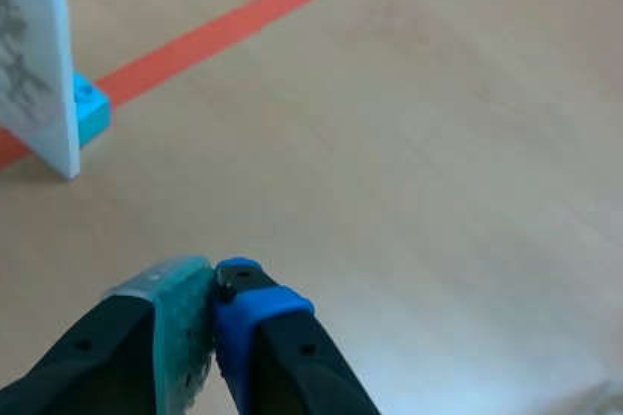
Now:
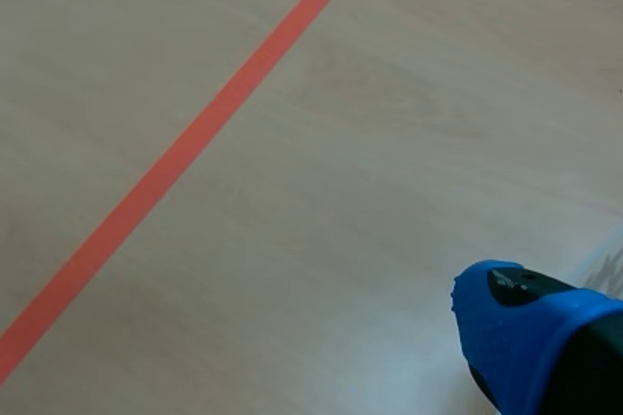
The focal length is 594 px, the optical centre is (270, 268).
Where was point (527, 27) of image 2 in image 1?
[596, 31]
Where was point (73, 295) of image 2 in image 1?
[6, 154]
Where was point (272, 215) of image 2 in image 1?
[262, 136]
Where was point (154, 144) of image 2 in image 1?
[154, 21]
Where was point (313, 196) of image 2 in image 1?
[314, 131]
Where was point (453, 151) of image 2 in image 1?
[481, 132]
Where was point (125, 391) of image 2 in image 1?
[31, 279]
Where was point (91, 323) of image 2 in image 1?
[16, 191]
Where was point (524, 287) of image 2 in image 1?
on the gripper
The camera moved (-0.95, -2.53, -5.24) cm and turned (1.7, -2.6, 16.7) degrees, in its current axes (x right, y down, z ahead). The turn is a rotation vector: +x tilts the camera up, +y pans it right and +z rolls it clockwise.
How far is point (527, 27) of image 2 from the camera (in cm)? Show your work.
Same point in image 1: (596, 31)
Lens distortion: small
With the camera's turn undone = (596, 31) rotated by (-1.7, 2.6, -16.7) degrees = (546, -42)
Shift in y = -42 - 27 = -69 px
Pixels from centre = -42 - 268 = -310 px
Depth = (focal length · move down - pixels from centre · move ahead) / shift = (594 · (-2.53) - (-310) · (-5.24)) / (-69) = (-1502.82 - 1624.4) / (-69) = -3127.22 / (-69) = 45.3 cm
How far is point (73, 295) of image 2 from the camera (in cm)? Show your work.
Same point in image 1: (6, 154)
Lens distortion: small
With the camera's turn undone = (6, 154) rotated by (-1.7, 2.6, -16.7) degrees = (20, 249)
Shift in x = 20 - 73 = -53 px
Pixels from centre = 20 - 270 = -250 px
Depth = (focal length · move right - pixels from centre · move ahead) / shift = (594 · (-0.95) - (-250) · (-5.24)) / (-53) = (-564.3 - 1310) / (-53) = -1874.3 / (-53) = 35.4 cm
